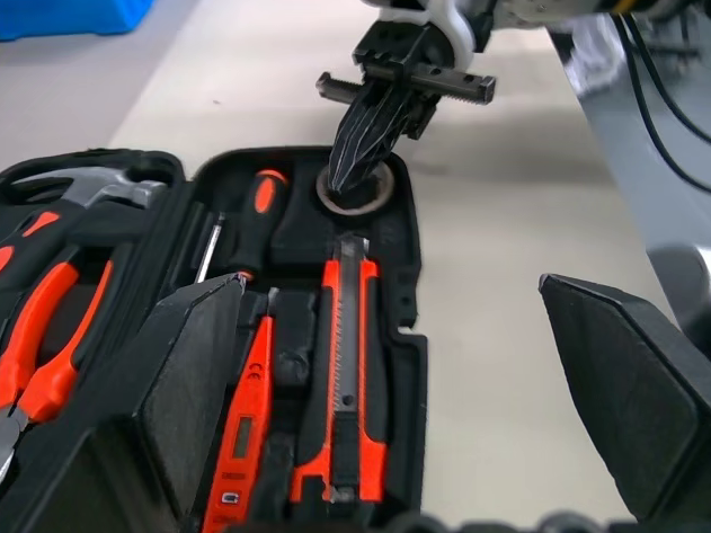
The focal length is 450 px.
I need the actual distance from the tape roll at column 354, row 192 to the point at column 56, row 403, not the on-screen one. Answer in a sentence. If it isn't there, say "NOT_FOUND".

I'd say 186 millimeters.

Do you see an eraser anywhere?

no

